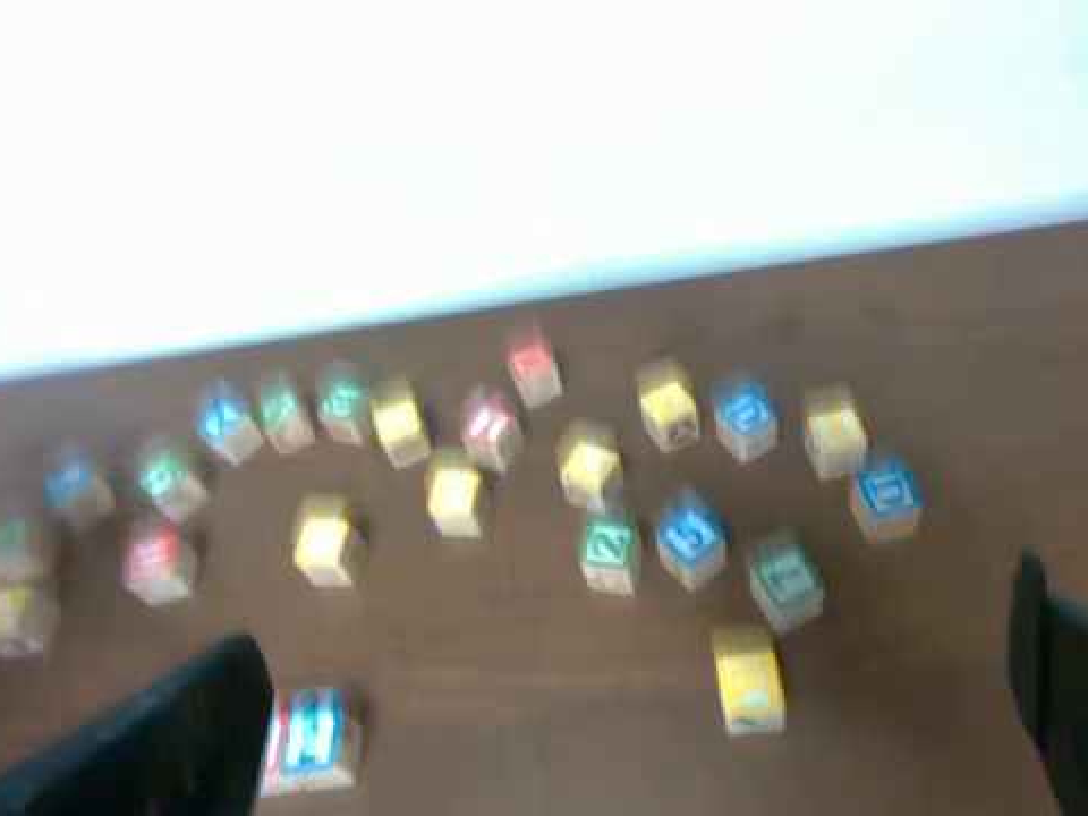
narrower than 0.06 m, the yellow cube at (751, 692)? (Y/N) Y
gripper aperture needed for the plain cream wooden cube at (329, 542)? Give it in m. 0.039 m
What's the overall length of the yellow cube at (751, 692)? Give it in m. 0.058 m
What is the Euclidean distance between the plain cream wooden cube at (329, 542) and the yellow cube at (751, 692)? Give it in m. 0.271 m
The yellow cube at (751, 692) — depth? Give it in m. 0.373 m
